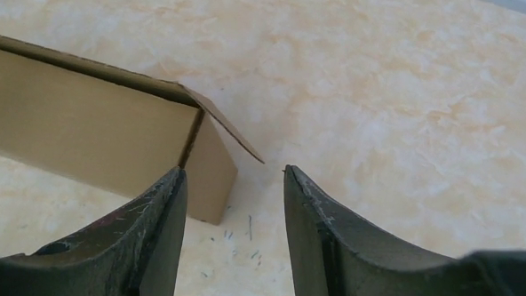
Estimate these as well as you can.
(1) Which way should the end effector shift to line up with the box at column 102, row 124, left or right? Return JSON.
Solution: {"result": "left"}
(2) How far away does the box at column 102, row 124 sit from the point where this was shot? (Unit: centimeters) Round it. Return JSON.
Solution: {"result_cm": 23}
